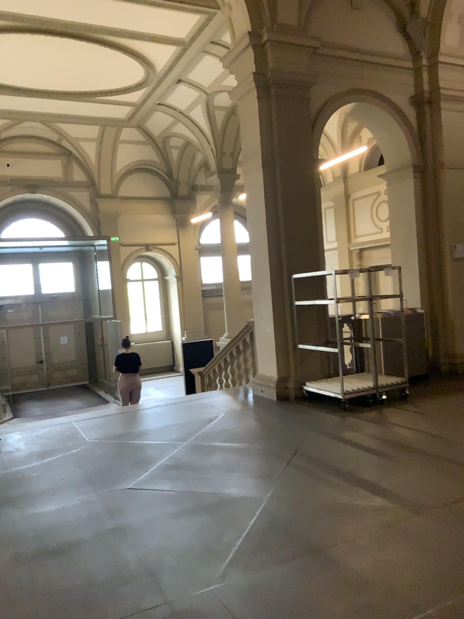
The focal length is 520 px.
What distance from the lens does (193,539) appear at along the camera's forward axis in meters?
3.15

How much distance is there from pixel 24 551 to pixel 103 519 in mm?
537

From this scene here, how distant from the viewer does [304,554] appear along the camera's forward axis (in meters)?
2.88

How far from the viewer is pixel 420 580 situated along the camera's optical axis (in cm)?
257

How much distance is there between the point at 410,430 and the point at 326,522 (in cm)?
209

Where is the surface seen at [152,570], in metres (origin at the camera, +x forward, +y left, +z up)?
(2.83, 0.44, -1.44)

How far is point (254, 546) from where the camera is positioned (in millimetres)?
3002

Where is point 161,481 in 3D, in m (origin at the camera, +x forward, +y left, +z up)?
(4.14, 0.57, -1.39)

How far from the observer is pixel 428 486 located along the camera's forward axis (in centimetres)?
369

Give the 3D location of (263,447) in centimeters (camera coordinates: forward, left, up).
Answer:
(478, -28, -129)

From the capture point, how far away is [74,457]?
4.90m

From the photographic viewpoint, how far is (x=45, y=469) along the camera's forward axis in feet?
15.1

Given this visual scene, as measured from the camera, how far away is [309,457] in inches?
174

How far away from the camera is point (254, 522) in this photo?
3301 mm
